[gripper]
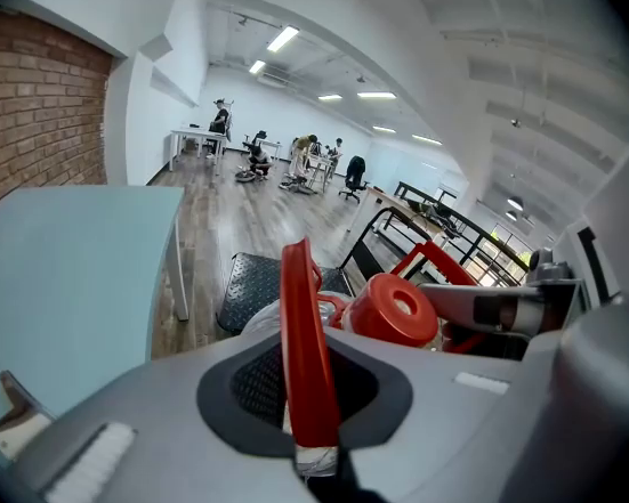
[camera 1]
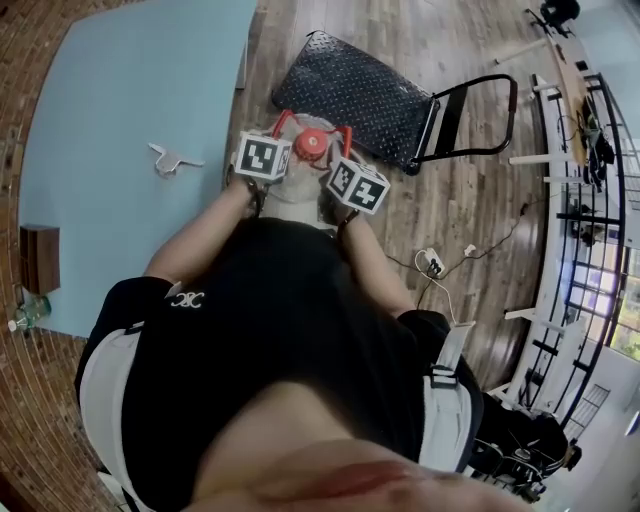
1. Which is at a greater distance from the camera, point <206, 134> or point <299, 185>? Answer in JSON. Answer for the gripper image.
{"answer": "point <299, 185>"}
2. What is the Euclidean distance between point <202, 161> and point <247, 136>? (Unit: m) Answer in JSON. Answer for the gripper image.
{"answer_m": 2.71}
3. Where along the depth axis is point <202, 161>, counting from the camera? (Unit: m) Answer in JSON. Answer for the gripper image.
{"answer_m": 3.29}
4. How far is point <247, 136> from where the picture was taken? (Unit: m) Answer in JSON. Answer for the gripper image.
{"answer_m": 5.12}
